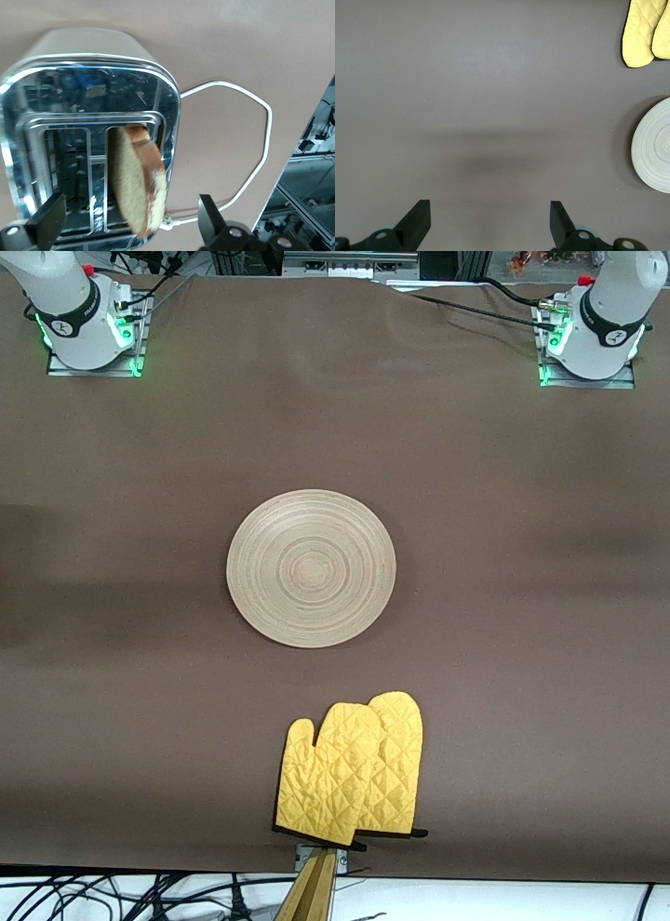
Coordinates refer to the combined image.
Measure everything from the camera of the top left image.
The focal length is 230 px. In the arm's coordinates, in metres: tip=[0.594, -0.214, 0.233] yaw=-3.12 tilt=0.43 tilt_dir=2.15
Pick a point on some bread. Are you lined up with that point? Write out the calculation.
Bread: at (136, 180)
Going straight down, the gripper lands at: (125, 165)
Gap right in the picture ~ 0.007 m
Gap up in the picture ~ -0.006 m
Picture right, in the arm's axes = (cos(yaw), sin(yaw)) = (cos(-3.12), sin(-3.12)) = (-1.000, -0.022)
Picture up, in the arm's axes = (-sin(yaw), cos(yaw)) = (0.022, -1.000)
Move = gap right * picture right + gap up * picture up = 0.007 * (-1.000, -0.022) + (-0.006) * (0.022, -1.000) = (-0.007, 0.006) m
Target = tip + move = (0.594, -0.214) + (-0.007, 0.006) = (0.587, -0.208) m
Length of the move = sqrt((-0.007)**2 + 0.006**2) = 0.009 m
Lined up (within 0.02 m)? 0.009 < 0.02, so yes
